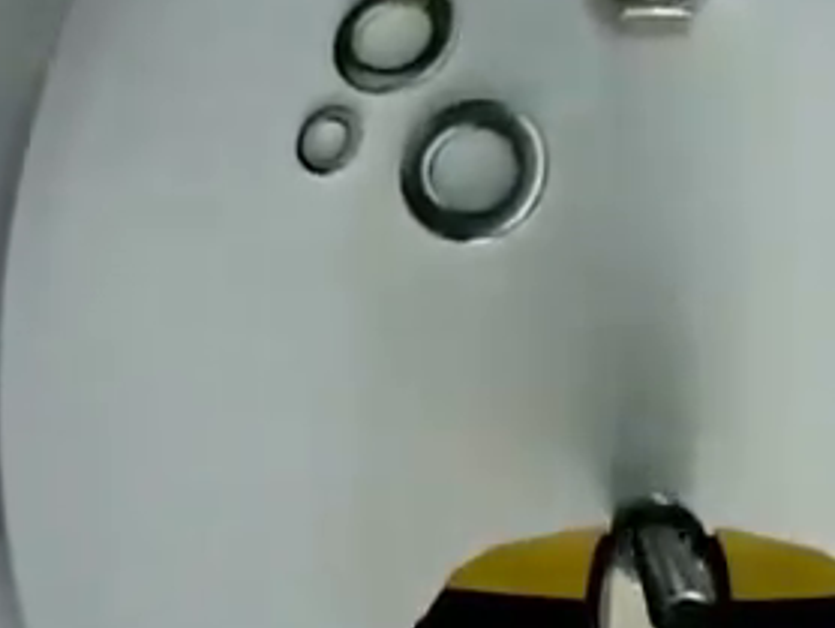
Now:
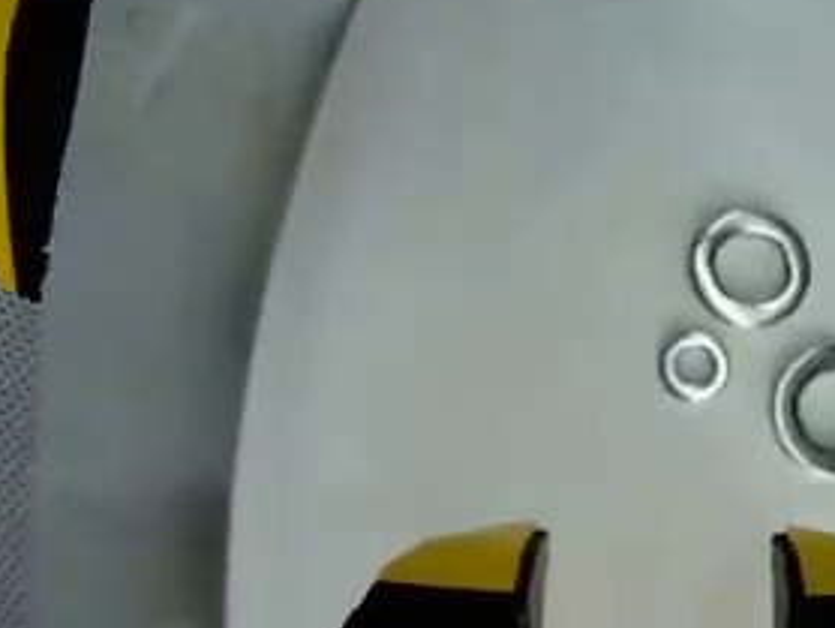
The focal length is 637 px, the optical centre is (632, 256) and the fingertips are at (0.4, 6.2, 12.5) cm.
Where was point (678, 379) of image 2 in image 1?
[312, 156]
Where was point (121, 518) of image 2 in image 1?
out of view
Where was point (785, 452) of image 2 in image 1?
[414, 220]
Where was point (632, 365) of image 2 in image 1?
[274, 153]
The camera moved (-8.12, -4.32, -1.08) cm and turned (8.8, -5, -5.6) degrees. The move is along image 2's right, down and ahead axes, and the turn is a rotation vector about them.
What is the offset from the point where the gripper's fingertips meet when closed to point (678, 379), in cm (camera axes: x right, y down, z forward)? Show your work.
Match in image 1: (312, 156)
Lens distortion: too large to triangulate
Estimated depth ≈ 17.1 cm
Right of the camera = (x - centre x) × depth / focal length = (678 - 632) × 17.1 / 637 = 1.2 cm
Down from the camera = (y - centre y) × depth / focal length = (379 - 256) × 17.1 / 637 = 3.3 cm
Offset = (right, down, depth) - fingertips = (1.2, 3.3, 17.1) - (0.4, 6.2, 12.5) = (0.8, -2.9, 4.6) cm
Is that point where the fingertips would close? no
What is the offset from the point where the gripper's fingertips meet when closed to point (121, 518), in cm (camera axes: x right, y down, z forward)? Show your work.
Match in image 1: out of view, so can't triangulate
Estimated depth ≈ 14.5 cm
Right of the camera ≈ -16.8 cm
Down from the camera ≈ 8.6 cm
Offset = (right, down, depth) - fingertips = (-16.8, 8.6, 14.5) - (0.4, 6.2, 12.5) = (-17.2, 2.4, 2.0) cm
Is that point where the fingertips would close? no
